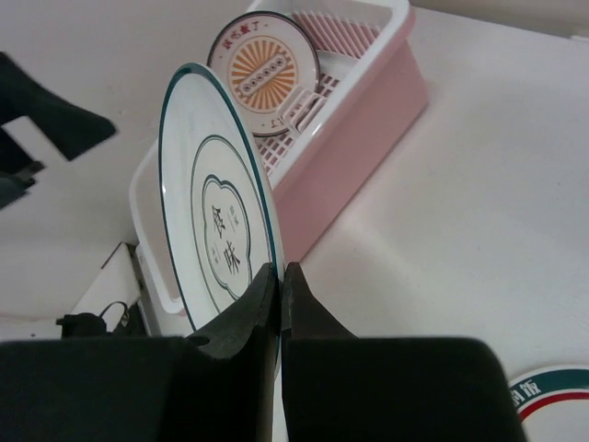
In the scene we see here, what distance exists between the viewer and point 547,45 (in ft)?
1.316

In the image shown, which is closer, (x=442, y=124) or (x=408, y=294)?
(x=408, y=294)

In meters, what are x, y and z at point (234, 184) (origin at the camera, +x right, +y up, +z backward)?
(-0.032, 0.020, -0.186)

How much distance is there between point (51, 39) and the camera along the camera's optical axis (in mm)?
595

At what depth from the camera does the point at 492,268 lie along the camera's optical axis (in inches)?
14.06

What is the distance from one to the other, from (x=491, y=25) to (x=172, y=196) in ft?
1.485

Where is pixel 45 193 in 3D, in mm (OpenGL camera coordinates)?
(-505, 60, -725)

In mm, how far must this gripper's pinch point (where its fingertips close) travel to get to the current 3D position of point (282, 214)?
268

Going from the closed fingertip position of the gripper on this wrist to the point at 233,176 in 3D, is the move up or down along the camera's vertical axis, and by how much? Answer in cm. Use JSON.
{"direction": "up", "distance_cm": 4.3}

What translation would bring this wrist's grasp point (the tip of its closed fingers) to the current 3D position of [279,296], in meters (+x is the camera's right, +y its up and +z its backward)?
(0.000, -0.004, 0.036)

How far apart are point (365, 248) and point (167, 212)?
26.4 centimetres

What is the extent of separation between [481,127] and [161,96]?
1.965 feet

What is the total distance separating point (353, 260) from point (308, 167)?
13.9cm

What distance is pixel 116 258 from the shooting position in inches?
34.12

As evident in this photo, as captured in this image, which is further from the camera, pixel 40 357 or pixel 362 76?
pixel 362 76

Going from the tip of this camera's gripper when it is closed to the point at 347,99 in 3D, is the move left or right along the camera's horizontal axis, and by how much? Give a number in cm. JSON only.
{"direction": "right", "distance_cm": 5.6}

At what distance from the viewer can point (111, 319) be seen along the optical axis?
78.1cm

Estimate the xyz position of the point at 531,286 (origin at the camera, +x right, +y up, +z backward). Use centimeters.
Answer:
(21.7, -5.8, -33.2)

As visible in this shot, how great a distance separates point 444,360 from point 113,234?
93.3 cm

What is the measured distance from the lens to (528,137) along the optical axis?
37.9cm

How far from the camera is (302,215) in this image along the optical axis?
0.441 metres

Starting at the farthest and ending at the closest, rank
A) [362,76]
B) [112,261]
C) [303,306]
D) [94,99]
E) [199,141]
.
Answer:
1. [112,261]
2. [94,99]
3. [362,76]
4. [199,141]
5. [303,306]

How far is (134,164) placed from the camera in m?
0.783

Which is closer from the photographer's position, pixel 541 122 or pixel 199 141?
pixel 199 141

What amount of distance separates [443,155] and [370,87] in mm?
127

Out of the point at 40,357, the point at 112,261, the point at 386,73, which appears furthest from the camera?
the point at 112,261

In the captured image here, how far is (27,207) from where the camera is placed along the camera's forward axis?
722mm
